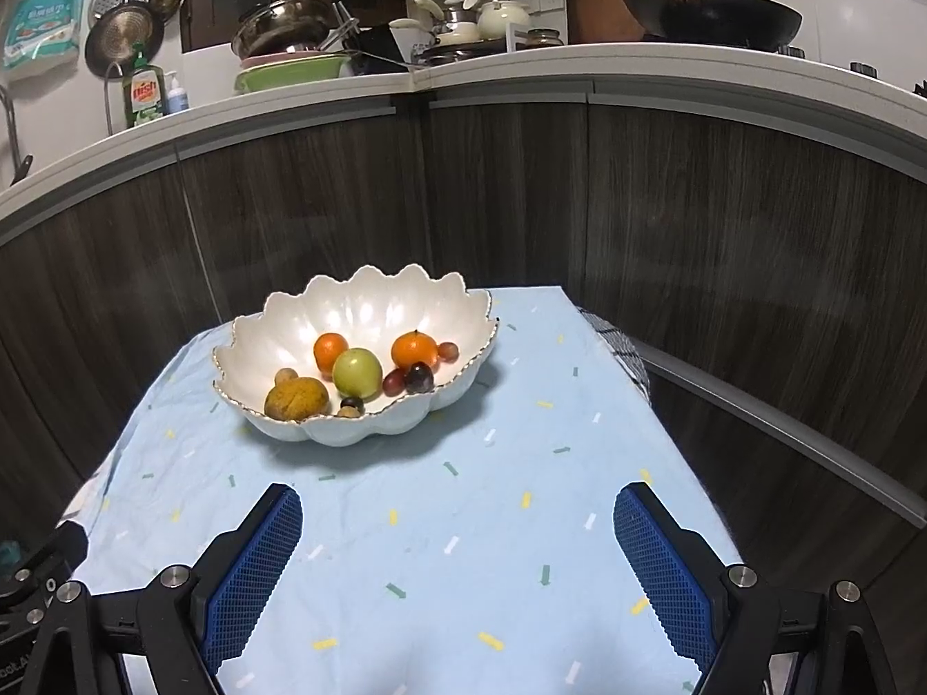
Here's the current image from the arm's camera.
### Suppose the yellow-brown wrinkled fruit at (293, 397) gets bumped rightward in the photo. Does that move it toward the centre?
yes

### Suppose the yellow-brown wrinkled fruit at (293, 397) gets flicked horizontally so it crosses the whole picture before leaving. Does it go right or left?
right

